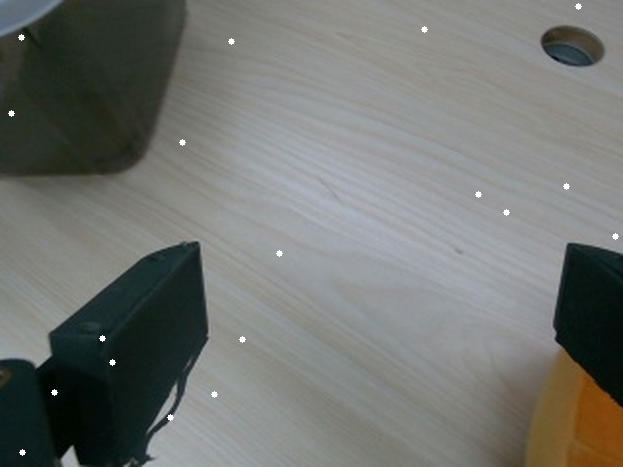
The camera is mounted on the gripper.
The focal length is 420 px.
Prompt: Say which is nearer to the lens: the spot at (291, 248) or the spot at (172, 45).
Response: the spot at (291, 248)

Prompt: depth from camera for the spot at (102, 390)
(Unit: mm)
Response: 65 millimeters

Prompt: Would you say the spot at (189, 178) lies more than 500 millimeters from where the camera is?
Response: no

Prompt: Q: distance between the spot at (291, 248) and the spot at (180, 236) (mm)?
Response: 70 millimeters

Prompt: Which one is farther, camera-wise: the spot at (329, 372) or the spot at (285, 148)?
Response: the spot at (285, 148)

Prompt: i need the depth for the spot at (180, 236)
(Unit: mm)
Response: 271 millimeters

